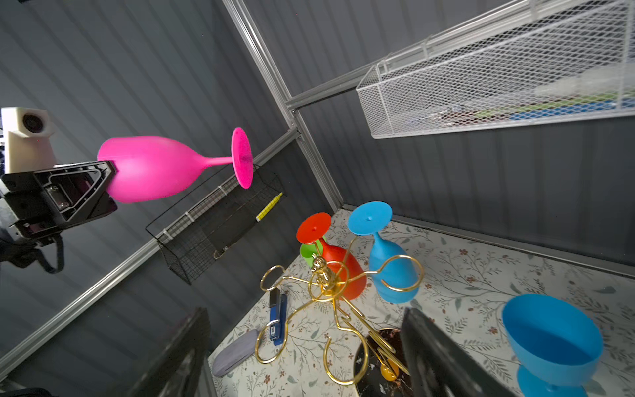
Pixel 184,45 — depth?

66.0 cm.

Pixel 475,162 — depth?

50.0 cm.

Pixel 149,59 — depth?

61.7 cm.

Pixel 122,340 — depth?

64.4 cm.

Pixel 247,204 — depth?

77.7 cm.

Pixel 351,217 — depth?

39.4 cm.

